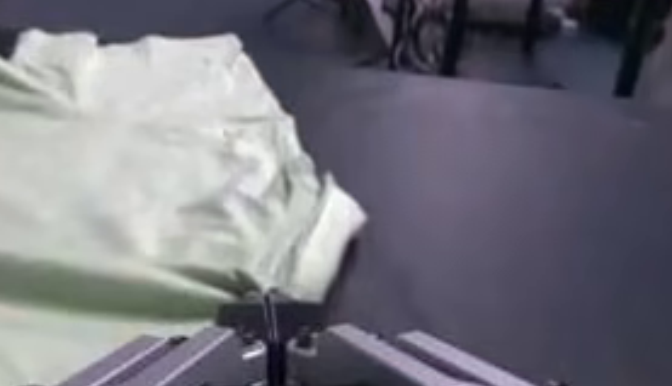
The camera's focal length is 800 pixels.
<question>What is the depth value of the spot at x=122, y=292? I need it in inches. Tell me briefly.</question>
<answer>It's 11.4 in away.</answer>
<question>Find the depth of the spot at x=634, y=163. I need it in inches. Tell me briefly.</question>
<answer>Maybe 19.0 in.</answer>
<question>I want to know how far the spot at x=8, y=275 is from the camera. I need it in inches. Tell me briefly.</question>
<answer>I'd estimate 11.3 in.</answer>
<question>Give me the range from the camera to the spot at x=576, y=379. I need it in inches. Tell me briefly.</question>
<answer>Somewhere near 12.2 in.</answer>
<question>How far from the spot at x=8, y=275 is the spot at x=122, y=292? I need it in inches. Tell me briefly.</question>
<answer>Roughly 1.7 in in a straight line.</answer>
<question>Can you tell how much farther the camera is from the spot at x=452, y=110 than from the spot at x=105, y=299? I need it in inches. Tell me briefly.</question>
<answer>Estimated 9.3 in.</answer>
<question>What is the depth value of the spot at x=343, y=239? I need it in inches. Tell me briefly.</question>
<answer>The camera is 13.8 in from the spot at x=343, y=239.</answer>
